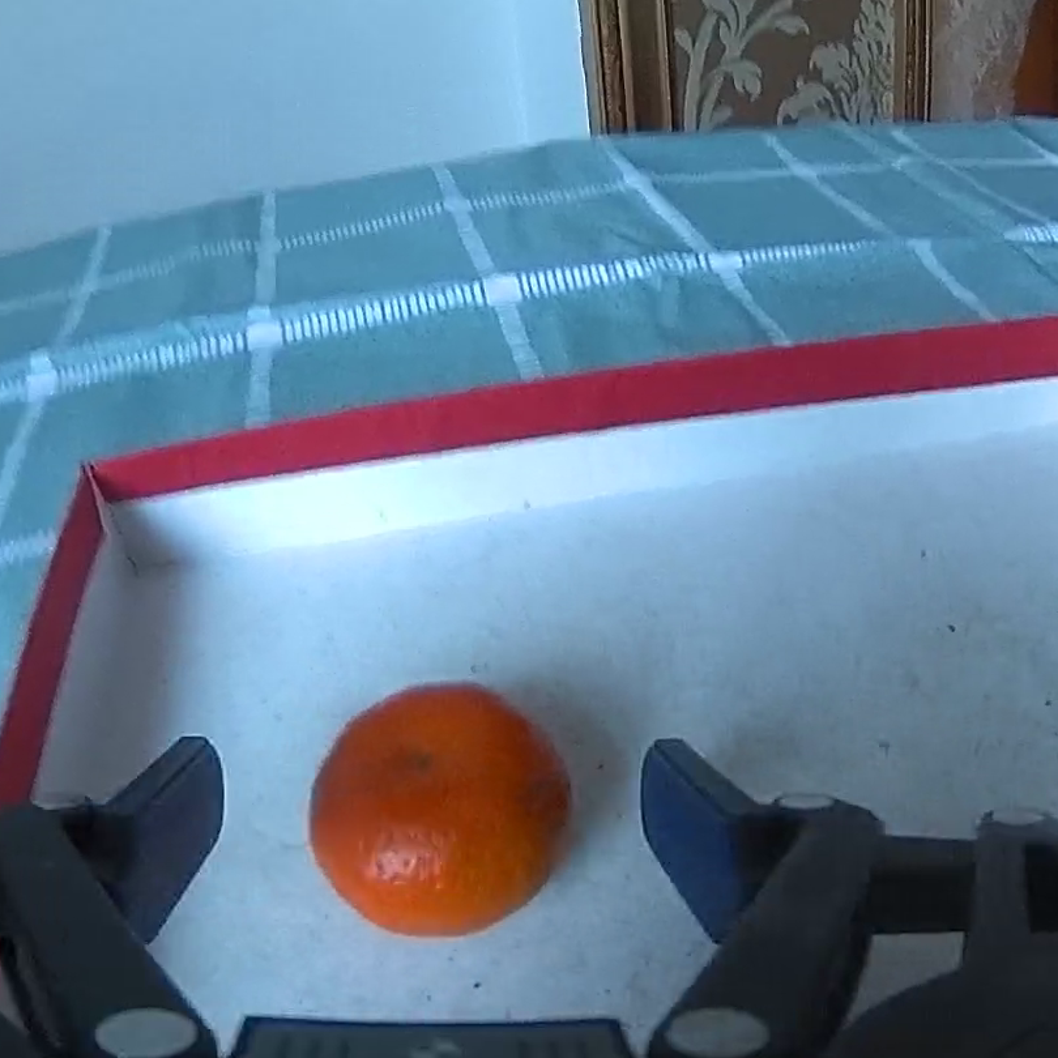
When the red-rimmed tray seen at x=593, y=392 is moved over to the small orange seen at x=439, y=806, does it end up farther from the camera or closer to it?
closer

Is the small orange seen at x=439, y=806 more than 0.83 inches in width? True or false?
true

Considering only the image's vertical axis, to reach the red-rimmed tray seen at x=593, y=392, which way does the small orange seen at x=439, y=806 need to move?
up

